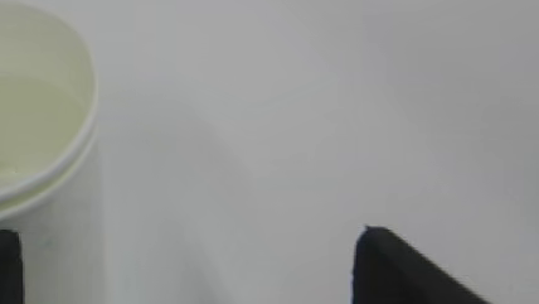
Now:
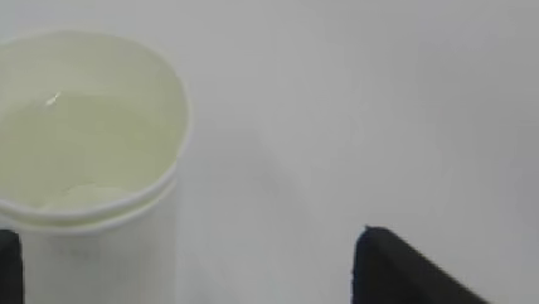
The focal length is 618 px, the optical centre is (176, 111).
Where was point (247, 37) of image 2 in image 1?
[184, 5]
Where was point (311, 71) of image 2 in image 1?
[253, 37]
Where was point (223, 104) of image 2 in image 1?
[160, 77]
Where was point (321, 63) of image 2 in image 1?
[263, 28]
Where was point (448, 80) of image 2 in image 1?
[395, 37]
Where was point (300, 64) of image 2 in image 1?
[241, 31]
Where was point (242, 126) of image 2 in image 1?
[181, 99]
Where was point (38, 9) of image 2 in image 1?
out of view
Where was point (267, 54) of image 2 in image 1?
[206, 22]
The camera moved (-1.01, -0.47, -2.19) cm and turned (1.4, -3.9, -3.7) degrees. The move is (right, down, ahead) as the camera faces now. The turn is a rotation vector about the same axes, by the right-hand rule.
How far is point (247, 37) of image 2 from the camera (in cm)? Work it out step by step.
Match in image 1: (184, 5)
Lens distortion: small
Corrected for the turn = (184, 5) rotated by (-1.4, 3.9, 3.7) degrees = (232, 22)
Shift in x = 232 - 247 = -15 px
Pixels from centre = 232 - 176 = 56 px
Depth = (focal length * move right - pixels from centre * move ahead) / shift = (618 * (-1.01) - 56 * (-2.19)) / (-15) = (-624.18 - (-122.64)) / (-15) = -501.54 / (-15) = 33.4 cm
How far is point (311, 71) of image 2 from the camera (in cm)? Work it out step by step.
Match in image 1: (253, 37)
Lens distortion: small
Corrected for the turn = (253, 37) rotated by (-1.4, 3.9, 3.7) degrees = (300, 58)
Shift in y = 58 - 71 = -13 px
Pixels from centre = 58 - 111 = -53 px
Depth = (focal length * move down - pixels from centre * move ahead) / shift = (618 * (-0.47) - (-53) * (-2.19)) / (-13) = (-290.46 - 116.07) / (-13) = -406.53 / (-13) = 31.3 cm
